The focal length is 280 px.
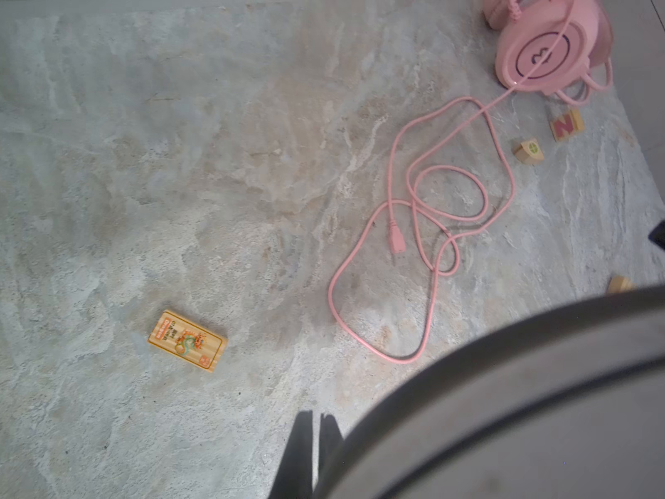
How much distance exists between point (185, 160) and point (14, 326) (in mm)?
191

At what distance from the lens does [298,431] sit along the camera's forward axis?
0.079 metres

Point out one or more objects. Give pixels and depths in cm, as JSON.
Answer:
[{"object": "pink headset", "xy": [543, 44], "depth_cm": 37.6}, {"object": "printed wooden tile", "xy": [187, 341], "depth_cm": 22.8}, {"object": "marbled table", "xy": [99, 173], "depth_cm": 24.5}, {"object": "USB plug", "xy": [397, 239], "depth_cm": 32.2}]

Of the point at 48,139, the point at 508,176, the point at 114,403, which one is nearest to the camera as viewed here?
the point at 114,403

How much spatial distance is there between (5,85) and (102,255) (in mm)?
169

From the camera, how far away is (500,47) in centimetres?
39.9

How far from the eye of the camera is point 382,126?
357 millimetres

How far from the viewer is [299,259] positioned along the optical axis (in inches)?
11.40

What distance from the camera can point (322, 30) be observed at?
35.7cm

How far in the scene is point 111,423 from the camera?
0.210 m

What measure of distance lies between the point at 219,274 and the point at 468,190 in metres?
0.322

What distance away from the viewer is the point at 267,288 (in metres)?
0.273

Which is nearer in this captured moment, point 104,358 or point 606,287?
point 104,358

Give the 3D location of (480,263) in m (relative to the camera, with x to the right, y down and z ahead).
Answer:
(0.183, 0.018, 0.363)

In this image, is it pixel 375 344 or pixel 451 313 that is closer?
pixel 375 344

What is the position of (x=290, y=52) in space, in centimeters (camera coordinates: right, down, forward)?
(-5.2, -21.4, 33.6)

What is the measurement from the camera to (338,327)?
28.8cm

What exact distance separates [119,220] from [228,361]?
6.19 inches
